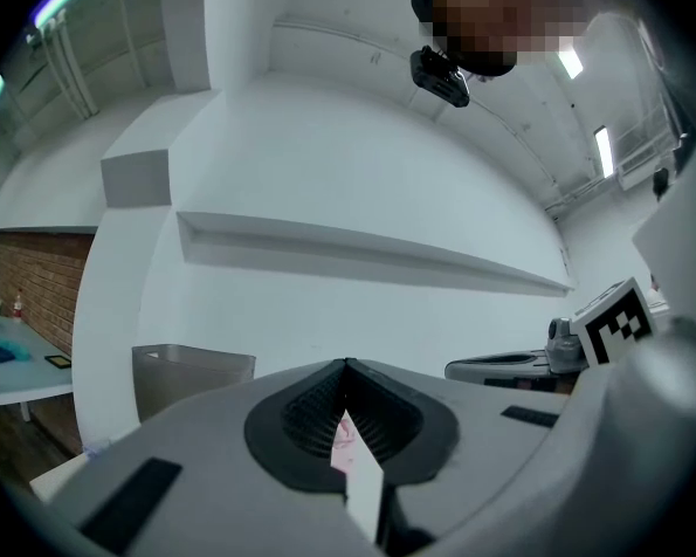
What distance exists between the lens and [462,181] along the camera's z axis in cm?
107.3

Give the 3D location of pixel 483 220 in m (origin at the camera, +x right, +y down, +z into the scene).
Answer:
(0.930, -0.389, 1.015)

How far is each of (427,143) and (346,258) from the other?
115.1cm

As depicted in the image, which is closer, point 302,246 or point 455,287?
point 302,246

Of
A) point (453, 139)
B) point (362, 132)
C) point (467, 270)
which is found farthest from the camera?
point (453, 139)

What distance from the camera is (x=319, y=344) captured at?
26.03 inches

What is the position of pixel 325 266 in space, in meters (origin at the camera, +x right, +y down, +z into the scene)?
(-0.095, -0.053, 0.754)

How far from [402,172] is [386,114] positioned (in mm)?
721

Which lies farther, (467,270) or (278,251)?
(467,270)

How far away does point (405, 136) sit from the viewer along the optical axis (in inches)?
39.71

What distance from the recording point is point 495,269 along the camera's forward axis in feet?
3.507

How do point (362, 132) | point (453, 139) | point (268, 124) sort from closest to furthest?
point (268, 124)
point (362, 132)
point (453, 139)

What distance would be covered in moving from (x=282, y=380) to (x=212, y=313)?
0.685m

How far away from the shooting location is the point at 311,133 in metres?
0.743

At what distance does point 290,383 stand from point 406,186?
97.1cm

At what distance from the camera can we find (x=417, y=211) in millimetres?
793

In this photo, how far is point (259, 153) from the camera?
24.35 inches

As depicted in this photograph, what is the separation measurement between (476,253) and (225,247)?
1262 millimetres

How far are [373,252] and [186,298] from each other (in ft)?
2.748

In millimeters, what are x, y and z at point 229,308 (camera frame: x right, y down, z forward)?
(-446, 116, 587)

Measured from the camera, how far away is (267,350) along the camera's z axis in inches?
23.35

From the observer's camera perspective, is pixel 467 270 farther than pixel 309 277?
Yes

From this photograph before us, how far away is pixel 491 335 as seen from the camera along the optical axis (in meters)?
0.995
